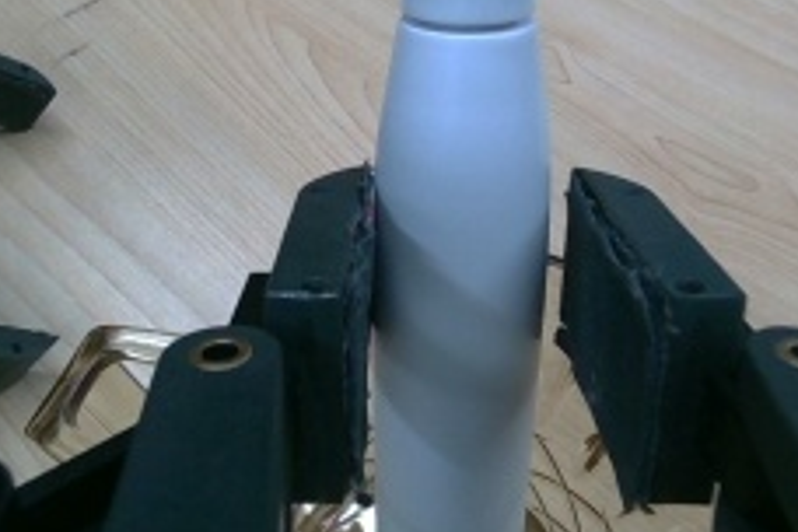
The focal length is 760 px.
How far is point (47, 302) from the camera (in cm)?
22.6
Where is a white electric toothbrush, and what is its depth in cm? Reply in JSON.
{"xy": [463, 131], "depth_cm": 8.5}
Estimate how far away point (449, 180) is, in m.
0.09
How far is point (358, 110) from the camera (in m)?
0.27
